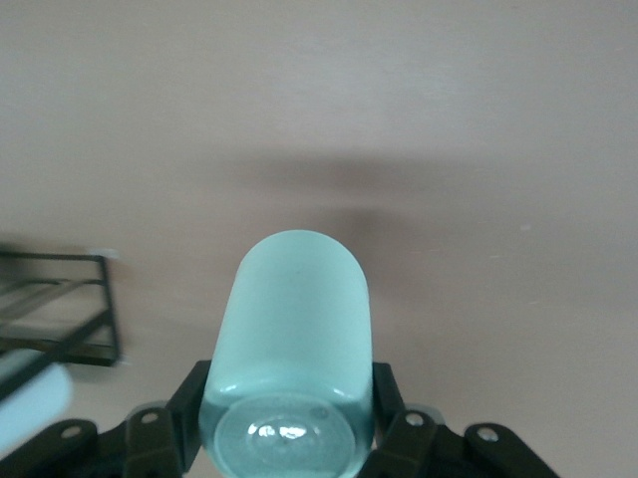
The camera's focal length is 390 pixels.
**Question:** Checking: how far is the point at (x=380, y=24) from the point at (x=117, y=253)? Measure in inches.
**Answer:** ~14 inches

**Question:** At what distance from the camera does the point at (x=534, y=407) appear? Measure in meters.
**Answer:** ~0.42 meters

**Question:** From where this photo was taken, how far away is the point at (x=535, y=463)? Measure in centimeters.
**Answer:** ~9 centimeters

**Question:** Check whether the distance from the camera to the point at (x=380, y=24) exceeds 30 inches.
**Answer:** No

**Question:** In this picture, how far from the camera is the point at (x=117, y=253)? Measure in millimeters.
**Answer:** ~410 millimeters

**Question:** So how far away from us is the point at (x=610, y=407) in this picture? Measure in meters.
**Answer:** ~0.41 meters

